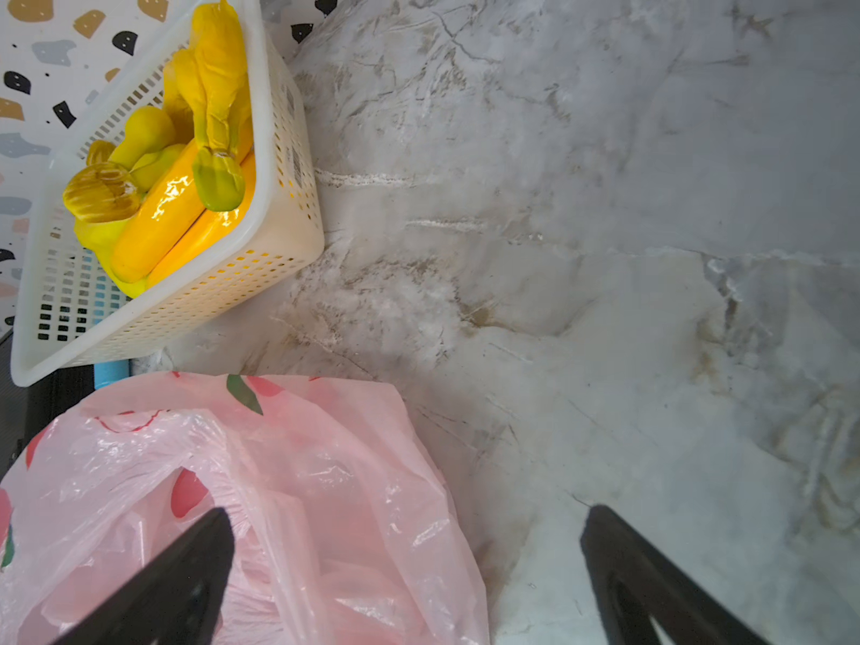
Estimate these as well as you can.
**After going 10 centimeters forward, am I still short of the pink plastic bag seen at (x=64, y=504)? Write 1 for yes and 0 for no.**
0

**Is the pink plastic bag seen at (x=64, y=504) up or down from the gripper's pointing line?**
It's down in the gripper's frame.

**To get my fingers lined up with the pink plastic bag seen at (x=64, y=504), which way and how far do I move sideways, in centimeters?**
About 20.4 centimeters left, I think.

